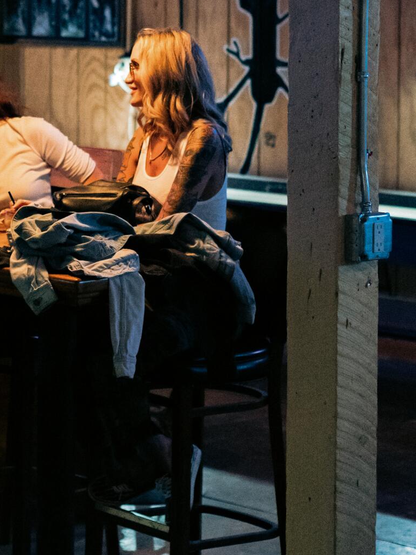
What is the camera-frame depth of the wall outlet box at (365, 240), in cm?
368.4
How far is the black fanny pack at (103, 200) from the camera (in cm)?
473.4
